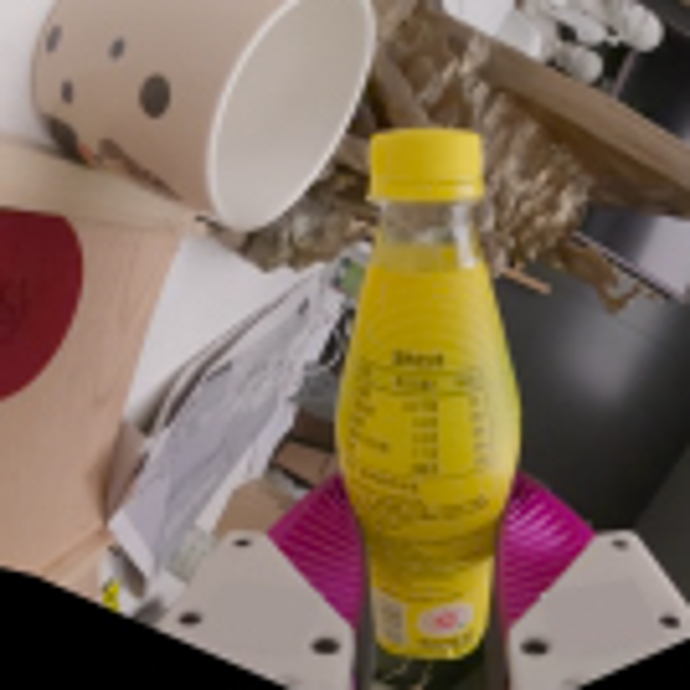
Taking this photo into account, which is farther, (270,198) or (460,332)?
(270,198)

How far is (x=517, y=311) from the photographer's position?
2203 mm

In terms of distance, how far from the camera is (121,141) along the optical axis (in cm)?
10.3

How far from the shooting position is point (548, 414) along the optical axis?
2.296m

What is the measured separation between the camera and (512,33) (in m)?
1.005

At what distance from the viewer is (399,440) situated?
108mm

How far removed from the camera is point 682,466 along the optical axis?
212.7cm

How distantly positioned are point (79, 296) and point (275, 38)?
0.145 meters

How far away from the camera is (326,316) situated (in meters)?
0.742

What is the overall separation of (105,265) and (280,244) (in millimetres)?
107

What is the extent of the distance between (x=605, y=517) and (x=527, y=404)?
1.017m

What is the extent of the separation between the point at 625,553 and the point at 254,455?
74.9 cm

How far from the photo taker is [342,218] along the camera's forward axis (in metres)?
0.291

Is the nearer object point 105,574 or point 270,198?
point 270,198

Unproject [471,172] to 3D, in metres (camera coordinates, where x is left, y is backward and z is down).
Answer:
(-0.029, -0.099, -0.041)

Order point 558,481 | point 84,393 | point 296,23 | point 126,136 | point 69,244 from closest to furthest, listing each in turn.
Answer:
point 126,136, point 296,23, point 69,244, point 84,393, point 558,481

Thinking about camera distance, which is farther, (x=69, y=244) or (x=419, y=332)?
(x=69, y=244)

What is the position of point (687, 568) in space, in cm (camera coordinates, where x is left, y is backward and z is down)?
(-178.6, -171.2, 134.7)

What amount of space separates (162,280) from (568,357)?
233.9cm

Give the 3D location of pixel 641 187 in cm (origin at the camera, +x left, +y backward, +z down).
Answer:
(-27.8, -34.3, -14.8)

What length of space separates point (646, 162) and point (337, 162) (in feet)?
0.795

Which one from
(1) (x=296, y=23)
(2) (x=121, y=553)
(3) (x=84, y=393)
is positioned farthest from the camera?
(2) (x=121, y=553)

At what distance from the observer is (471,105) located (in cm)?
29.5
